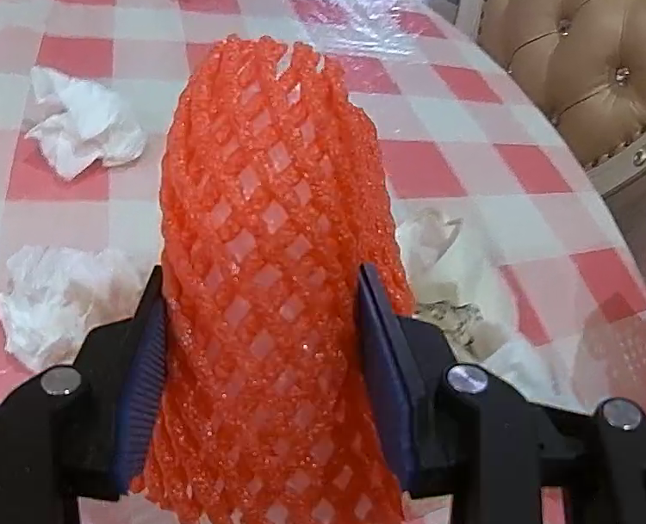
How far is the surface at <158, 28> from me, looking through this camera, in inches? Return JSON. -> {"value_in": 14.7}
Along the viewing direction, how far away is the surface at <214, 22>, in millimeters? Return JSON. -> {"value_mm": 401}
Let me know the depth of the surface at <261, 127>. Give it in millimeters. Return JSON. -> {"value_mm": 109}
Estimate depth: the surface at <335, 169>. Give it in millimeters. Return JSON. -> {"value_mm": 112}
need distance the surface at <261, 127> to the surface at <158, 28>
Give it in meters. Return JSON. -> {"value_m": 0.326}
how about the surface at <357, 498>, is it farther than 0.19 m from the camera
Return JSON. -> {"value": false}
